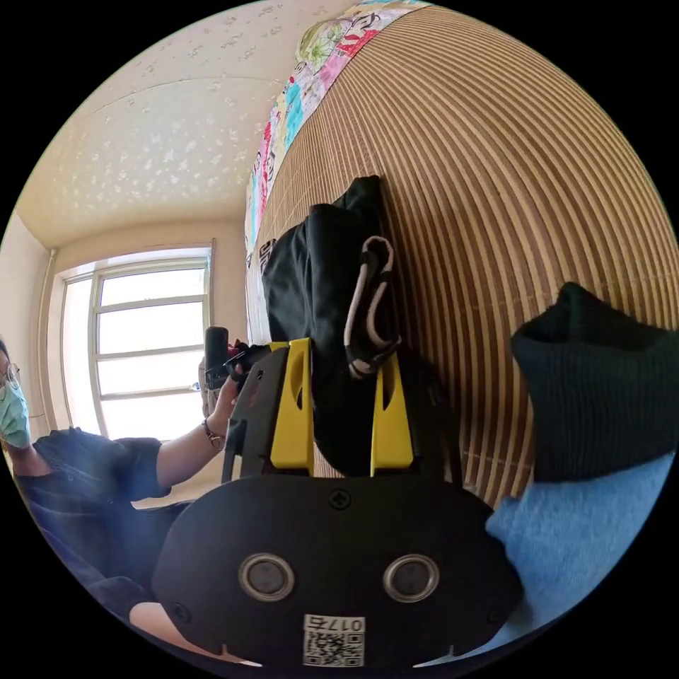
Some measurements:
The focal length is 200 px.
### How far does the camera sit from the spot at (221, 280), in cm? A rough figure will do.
151 cm

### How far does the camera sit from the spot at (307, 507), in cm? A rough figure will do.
4 cm

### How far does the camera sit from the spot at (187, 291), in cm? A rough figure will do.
159 cm

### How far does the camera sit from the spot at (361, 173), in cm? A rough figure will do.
17 cm

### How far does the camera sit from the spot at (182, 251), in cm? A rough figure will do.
139 cm

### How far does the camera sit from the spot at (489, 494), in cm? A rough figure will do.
9 cm

